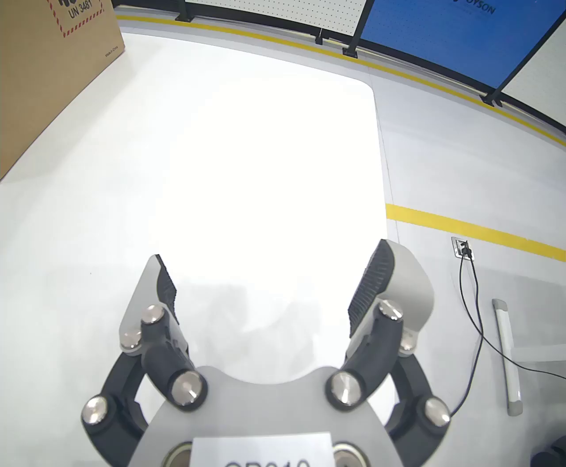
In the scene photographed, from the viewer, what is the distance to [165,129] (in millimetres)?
275

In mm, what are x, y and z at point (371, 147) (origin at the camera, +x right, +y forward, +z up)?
(142, 312, 135)

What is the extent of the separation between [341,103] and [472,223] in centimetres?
124.3

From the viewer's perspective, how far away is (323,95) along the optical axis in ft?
1.141

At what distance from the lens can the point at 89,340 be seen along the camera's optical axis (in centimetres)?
17.2

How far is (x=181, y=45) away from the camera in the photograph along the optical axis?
361 mm

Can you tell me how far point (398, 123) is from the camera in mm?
1459

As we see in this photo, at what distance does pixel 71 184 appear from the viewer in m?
0.225

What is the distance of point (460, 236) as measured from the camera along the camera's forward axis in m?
1.055

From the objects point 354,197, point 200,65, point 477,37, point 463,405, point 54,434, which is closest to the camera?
point 54,434

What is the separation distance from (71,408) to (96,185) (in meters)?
0.206

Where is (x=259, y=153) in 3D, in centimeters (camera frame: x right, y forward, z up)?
(-2.3, 27.8, 11.0)

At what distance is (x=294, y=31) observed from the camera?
5.696 ft

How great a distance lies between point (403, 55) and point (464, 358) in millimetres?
2363

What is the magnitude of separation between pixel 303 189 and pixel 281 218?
0.051 m

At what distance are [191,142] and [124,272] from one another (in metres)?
0.174

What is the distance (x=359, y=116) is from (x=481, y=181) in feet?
5.199

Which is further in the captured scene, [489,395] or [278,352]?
[489,395]

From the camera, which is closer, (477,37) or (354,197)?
(354,197)

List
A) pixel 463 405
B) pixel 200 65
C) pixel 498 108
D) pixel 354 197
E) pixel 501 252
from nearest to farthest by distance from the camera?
pixel 354 197 < pixel 200 65 < pixel 463 405 < pixel 501 252 < pixel 498 108

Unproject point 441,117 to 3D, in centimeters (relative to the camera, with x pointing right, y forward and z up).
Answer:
(133.6, 161.3, 98.0)

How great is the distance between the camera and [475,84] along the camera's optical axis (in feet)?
6.015
